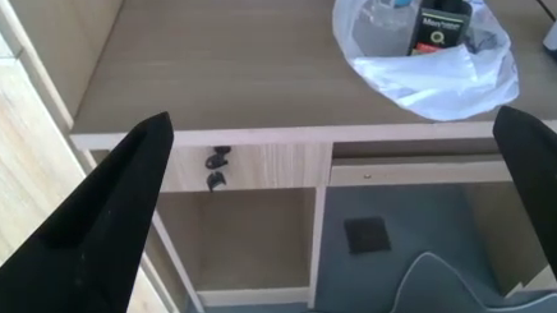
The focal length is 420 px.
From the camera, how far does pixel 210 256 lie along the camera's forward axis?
970 millimetres

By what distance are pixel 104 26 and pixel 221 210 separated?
555mm

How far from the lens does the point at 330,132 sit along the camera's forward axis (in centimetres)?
50.3

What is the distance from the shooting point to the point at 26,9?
414 mm

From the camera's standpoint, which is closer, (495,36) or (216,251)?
(495,36)

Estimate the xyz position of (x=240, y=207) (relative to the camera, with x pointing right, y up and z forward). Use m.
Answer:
(-0.092, -0.125, 1.041)

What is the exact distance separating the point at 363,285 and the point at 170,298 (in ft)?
1.505

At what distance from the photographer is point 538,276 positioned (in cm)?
92.1

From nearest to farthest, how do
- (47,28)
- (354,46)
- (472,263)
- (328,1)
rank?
1. (47,28)
2. (354,46)
3. (328,1)
4. (472,263)

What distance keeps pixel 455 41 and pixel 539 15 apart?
253mm

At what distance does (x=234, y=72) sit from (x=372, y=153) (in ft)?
0.720

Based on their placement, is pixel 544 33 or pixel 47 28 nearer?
pixel 47 28

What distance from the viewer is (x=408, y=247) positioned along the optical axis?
1.101 metres

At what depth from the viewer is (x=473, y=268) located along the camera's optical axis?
1.069 meters

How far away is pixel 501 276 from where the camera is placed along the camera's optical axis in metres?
1.038

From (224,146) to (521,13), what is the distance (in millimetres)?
512

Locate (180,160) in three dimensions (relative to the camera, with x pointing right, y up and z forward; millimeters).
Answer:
(-125, -5, 545)

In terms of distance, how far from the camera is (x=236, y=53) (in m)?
0.582

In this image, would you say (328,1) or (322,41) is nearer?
(322,41)

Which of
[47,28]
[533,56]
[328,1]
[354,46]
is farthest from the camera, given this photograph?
[328,1]

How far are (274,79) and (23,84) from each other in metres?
0.279

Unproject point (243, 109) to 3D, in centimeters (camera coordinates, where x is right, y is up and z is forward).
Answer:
(-4.3, 5.7, 51.6)

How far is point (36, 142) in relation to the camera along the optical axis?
0.502m
